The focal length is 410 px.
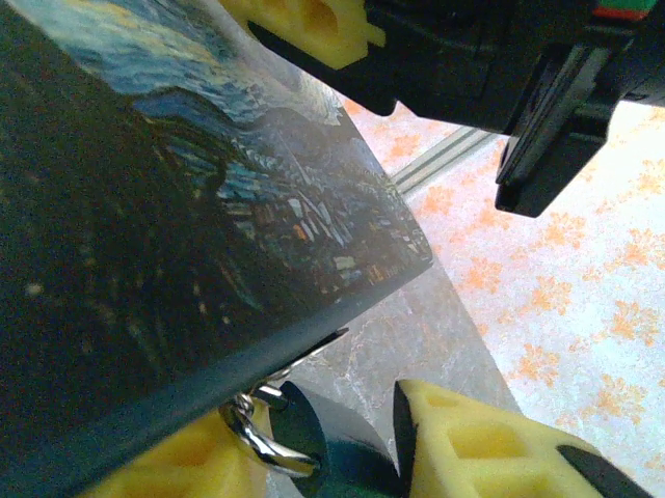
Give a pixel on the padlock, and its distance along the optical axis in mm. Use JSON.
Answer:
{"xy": [335, 448], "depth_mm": 75}

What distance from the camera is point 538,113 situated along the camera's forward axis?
7.1cm

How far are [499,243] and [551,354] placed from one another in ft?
0.55

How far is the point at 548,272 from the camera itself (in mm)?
562

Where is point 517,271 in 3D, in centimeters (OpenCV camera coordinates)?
(27.3, 3.1, 58.3)

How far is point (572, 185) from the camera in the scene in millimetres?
569

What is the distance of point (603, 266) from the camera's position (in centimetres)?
52.9

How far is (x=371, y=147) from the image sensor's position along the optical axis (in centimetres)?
61.0

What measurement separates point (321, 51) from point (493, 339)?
0.58 m

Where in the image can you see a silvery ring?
(260, 441)

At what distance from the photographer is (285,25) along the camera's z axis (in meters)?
0.08

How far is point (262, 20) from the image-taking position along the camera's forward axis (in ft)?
0.27

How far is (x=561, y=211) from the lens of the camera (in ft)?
1.87

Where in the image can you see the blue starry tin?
(155, 239)

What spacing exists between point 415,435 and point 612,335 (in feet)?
1.84

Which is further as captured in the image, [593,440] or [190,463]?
[593,440]

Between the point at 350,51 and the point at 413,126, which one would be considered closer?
the point at 350,51

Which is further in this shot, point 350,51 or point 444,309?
point 444,309

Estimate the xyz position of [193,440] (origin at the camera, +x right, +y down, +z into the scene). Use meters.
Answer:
(-0.023, 0.033, 0.069)

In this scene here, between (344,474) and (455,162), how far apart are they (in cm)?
64.7
